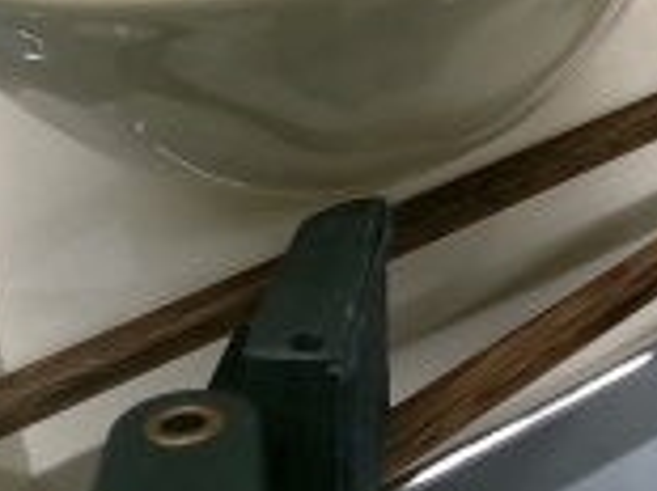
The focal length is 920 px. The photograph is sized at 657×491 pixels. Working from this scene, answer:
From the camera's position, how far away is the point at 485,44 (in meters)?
0.096

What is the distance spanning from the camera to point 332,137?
0.103 metres

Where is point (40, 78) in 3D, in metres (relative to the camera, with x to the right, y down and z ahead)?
(-0.029, -0.017, 0.098)

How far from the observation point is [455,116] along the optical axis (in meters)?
0.103

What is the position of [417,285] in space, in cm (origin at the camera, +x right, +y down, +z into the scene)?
(1.3, 0.6, 13.5)

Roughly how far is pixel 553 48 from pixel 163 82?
4.6 centimetres

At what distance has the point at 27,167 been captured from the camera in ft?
0.526

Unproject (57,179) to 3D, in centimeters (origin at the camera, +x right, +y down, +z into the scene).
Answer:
(-4.4, -1.1, 15.8)

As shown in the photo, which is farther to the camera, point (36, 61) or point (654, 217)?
point (654, 217)

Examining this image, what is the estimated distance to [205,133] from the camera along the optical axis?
10.4 cm

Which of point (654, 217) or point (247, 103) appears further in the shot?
point (654, 217)

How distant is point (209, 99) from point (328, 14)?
0.019m

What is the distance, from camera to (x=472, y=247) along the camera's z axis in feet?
0.448

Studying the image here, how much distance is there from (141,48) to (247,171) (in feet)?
0.103

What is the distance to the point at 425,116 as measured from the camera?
10.5cm

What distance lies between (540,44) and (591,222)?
0.040m

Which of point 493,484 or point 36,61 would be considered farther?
point 493,484

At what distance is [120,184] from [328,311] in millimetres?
89

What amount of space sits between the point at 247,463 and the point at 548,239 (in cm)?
8.4

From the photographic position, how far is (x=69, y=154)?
16.0 centimetres

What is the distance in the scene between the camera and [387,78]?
0.095m
